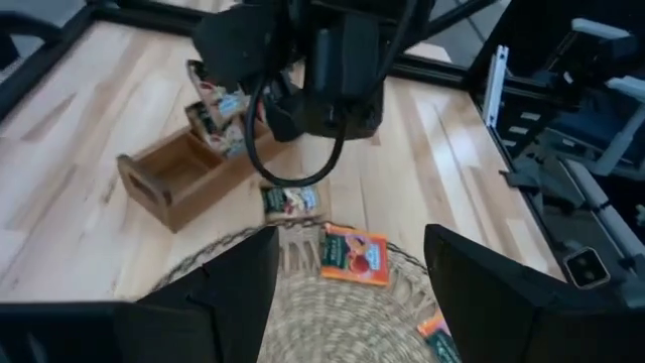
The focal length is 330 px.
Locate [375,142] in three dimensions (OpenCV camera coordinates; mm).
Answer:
(81, -67, 524)

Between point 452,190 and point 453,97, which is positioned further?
point 453,97

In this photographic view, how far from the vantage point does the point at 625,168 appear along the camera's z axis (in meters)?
1.394

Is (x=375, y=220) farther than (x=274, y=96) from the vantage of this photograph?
Yes

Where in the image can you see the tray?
[177, 182]

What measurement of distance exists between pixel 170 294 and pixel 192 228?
31.6 centimetres

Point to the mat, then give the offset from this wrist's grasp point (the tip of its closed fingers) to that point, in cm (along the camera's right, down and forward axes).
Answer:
(333, 313), offset (-0.2, 11.0, 21.7)

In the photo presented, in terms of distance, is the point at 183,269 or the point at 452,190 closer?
the point at 183,269

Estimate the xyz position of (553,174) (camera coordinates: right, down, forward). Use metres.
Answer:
(1.419, -0.060, 2.005)

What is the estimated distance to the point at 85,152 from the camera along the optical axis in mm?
385

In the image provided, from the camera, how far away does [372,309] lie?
340mm

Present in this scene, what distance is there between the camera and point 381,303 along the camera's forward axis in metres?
0.346

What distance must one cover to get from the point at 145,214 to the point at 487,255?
360 millimetres

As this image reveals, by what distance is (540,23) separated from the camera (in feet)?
2.078

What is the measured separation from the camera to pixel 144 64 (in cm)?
51.6

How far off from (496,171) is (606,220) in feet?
6.388

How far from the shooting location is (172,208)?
31.8cm

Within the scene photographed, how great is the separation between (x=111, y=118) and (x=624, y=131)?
1.711m

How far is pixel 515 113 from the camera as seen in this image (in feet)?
2.455
